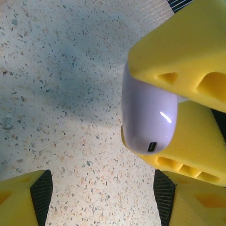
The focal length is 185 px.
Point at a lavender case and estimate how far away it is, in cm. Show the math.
Position in the image: (148, 118)
Edges: (121, 105), (177, 115)
Span in the image = sqrt((177 - 121)^2 + (115 - 105)^2) = 57 px
Physical span: about 2.2 cm
Depth = focal length * physical span / span in the image = 185 * 2.2 / 57 = 7.1 cm
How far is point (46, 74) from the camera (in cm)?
13.8
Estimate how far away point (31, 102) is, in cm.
12.3
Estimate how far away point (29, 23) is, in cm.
13.4
